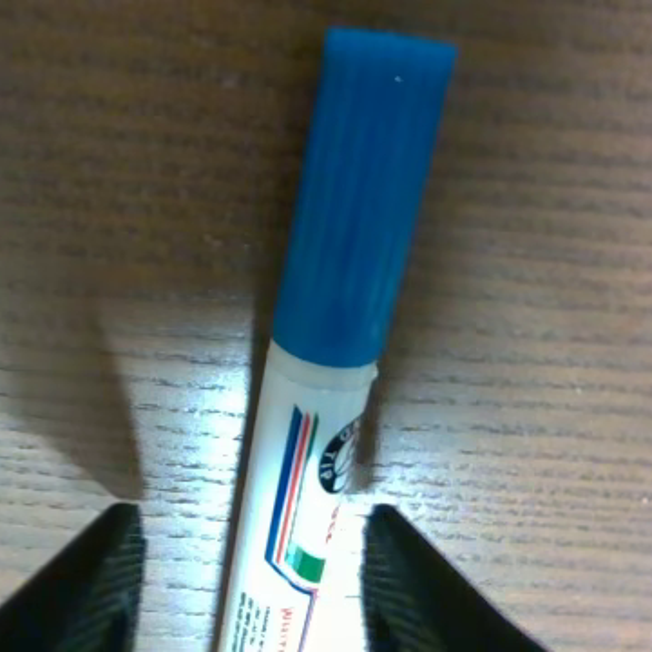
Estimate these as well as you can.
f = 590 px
Question: Looking at this frame, should the TCP go left to align with the marker at pixel (386, 71)?
A: Yes
B: No
Answer: B

